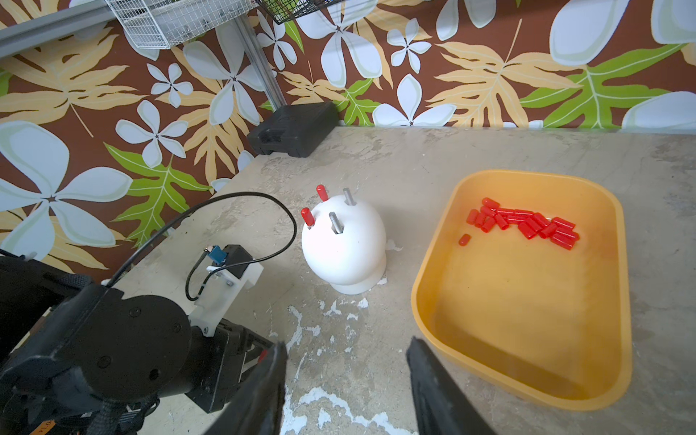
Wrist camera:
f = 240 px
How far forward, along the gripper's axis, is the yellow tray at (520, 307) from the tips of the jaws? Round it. 14 cm
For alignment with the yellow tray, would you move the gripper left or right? right
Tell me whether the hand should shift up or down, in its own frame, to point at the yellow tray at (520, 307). down
